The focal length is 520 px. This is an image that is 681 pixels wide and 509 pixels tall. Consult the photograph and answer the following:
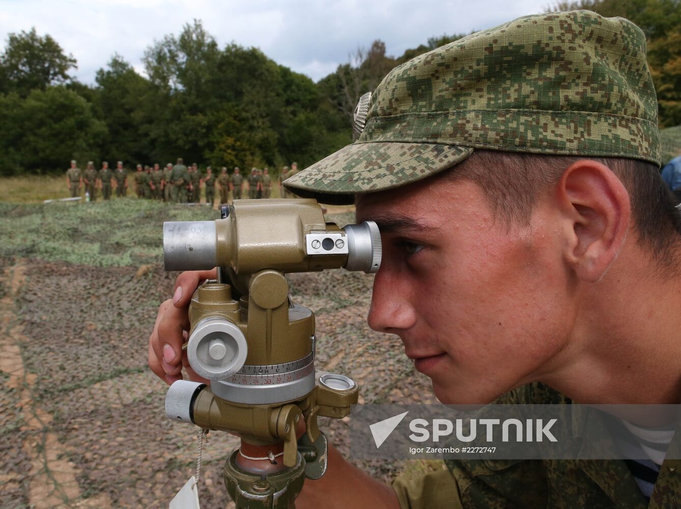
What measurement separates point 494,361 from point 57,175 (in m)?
40.4

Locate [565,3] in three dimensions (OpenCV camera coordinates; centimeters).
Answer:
(1348, -1503, 3102)

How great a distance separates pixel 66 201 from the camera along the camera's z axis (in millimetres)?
20156

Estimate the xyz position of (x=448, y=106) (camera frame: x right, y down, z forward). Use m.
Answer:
(0.28, -0.39, 1.36)

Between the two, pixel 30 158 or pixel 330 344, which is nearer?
pixel 330 344

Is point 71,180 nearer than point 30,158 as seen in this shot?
Yes

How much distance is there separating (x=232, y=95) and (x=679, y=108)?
2779 cm

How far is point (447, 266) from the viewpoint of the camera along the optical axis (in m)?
1.32

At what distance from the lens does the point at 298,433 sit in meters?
1.67

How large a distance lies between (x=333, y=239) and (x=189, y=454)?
250cm

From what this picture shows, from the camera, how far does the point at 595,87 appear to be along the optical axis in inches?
50.7

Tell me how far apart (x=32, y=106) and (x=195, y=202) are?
871 inches

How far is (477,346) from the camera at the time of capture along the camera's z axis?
4.51 ft

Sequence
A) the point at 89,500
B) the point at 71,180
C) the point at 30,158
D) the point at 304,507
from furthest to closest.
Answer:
the point at 30,158
the point at 71,180
the point at 89,500
the point at 304,507

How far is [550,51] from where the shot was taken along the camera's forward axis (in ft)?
4.16

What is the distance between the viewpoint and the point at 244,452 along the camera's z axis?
4.80ft

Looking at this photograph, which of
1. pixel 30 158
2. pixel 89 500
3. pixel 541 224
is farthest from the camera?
pixel 30 158

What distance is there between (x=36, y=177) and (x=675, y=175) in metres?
38.3

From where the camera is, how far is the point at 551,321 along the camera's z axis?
54.2 inches

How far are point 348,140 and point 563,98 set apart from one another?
39.3m

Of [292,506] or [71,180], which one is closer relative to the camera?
[292,506]

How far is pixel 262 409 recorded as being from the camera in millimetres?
1351

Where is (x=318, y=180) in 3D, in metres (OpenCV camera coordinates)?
(-0.06, -0.21, 1.46)
